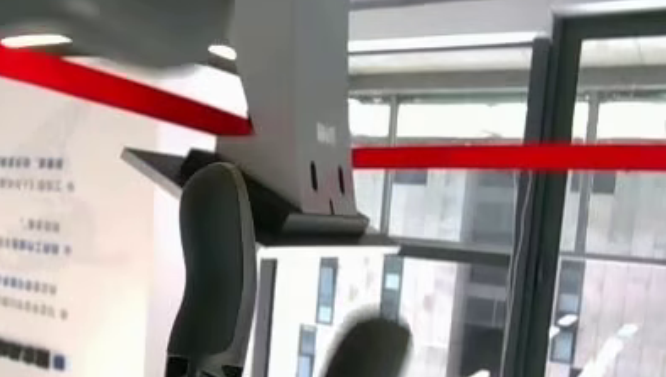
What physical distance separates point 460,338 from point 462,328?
0.053 metres

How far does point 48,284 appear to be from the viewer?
3.445m

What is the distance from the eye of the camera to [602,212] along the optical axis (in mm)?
3556

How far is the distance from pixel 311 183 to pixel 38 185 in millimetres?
2707

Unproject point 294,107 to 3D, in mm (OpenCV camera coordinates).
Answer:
(-66, -128, 1205)

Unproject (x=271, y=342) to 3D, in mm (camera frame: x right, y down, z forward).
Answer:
(-368, 909, 4232)

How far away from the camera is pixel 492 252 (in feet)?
12.453

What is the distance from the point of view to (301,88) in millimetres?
1219

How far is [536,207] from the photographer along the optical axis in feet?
11.908

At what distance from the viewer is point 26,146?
355.3 centimetres

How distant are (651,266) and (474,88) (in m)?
1.214

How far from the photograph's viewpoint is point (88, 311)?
3324mm

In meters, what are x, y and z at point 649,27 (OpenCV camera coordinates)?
(1.371, -0.689, 3.557)

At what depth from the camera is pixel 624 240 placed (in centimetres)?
350.3

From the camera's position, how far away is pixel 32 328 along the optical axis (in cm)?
346.6

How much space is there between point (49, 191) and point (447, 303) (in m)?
2.105
